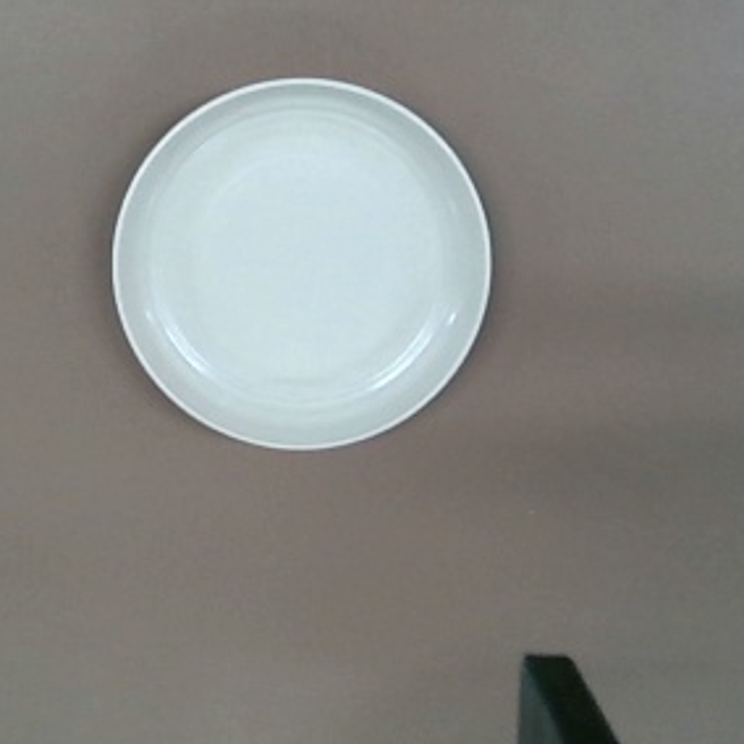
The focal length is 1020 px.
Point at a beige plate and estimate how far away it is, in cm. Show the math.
Pixel: (302, 263)
Edges: (111, 264), (491, 264)
Apparent span = 491 − 111 = 380 px
True span ≈ 20.0 cm
Distance = focal length × true span / apparent span = 1020 × 20.0 / 380 = 53.7 cm
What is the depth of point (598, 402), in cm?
57.7
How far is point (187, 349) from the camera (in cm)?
55.7
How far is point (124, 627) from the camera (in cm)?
60.4
